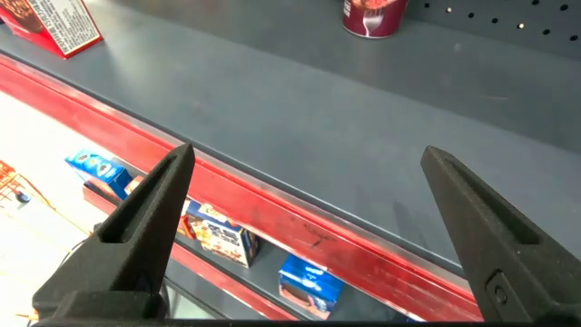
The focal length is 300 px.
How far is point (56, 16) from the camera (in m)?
0.280
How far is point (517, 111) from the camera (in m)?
0.240
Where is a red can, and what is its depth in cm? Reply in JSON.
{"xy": [372, 16], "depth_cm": 31.3}
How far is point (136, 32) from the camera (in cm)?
32.5
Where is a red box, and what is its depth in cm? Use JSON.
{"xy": [53, 23], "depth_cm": 27.9}
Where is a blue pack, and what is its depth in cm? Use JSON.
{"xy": [310, 286], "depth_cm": 42.6}
